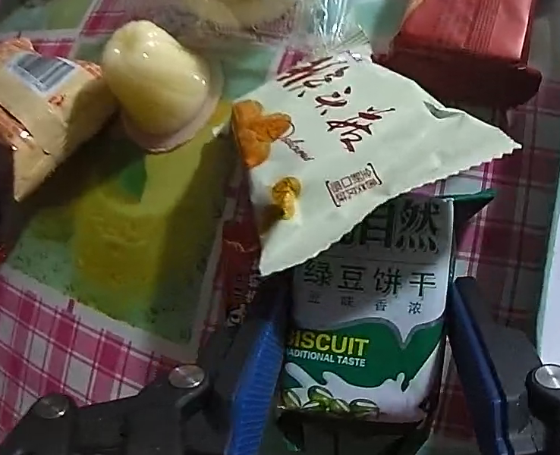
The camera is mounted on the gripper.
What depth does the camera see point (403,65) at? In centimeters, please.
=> 13.7cm
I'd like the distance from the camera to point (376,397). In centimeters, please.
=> 9.7cm
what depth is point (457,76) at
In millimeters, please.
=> 129mm
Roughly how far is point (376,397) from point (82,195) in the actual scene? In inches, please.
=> 5.8in
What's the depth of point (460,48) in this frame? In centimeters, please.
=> 12.2cm
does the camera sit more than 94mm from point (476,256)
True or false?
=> true
